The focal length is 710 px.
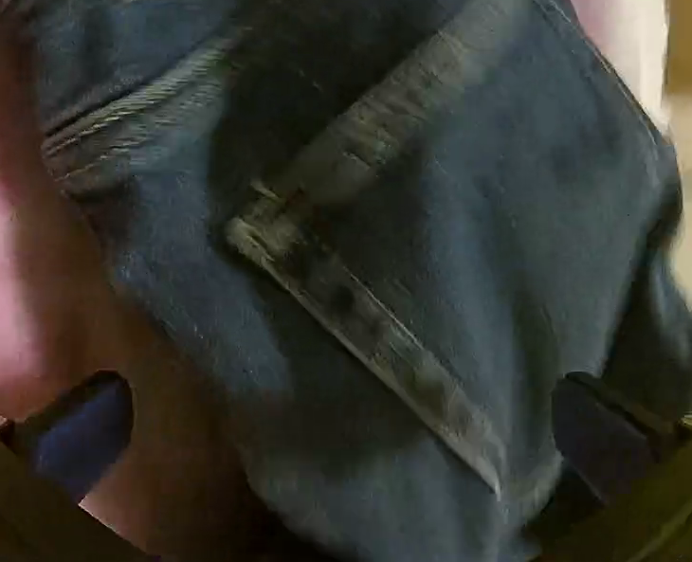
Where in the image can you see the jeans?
(343, 46)

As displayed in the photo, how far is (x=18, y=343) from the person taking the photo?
138mm

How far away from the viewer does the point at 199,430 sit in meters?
0.19

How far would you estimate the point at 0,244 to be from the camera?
0.13 metres

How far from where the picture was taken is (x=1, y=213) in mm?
133

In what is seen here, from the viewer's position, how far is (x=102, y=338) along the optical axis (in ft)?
0.52

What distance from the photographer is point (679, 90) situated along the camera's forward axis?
2.04 metres
